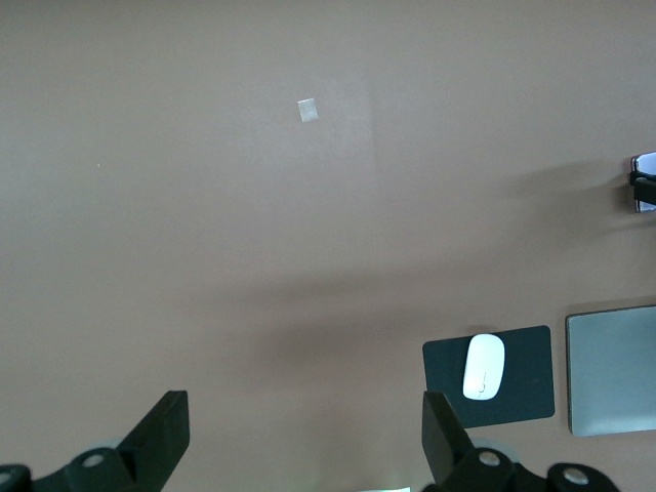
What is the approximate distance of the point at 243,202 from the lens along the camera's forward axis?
605mm

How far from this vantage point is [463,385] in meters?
0.641

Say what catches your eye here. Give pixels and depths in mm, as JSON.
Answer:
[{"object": "white mouse", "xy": [484, 367], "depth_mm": 629}, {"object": "grey laptop", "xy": [611, 369], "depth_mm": 639}]

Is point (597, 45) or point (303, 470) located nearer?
point (597, 45)

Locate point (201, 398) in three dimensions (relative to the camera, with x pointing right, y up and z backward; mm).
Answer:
(-217, -247, -662)

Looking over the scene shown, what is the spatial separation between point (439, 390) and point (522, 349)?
0.149 meters

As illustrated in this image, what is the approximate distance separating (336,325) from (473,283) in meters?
0.225

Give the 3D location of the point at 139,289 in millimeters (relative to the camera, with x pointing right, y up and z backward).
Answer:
(-305, -62, -630)

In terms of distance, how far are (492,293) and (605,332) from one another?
193 millimetres

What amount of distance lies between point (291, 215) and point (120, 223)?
10.51 inches

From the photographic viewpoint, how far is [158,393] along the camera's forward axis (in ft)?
2.165

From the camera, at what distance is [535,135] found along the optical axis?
58.3 cm

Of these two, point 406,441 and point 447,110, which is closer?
point 447,110

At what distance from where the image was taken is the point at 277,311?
63.4 centimetres

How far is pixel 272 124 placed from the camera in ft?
1.921

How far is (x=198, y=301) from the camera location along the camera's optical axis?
0.633 m

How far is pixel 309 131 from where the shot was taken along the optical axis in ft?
1.923
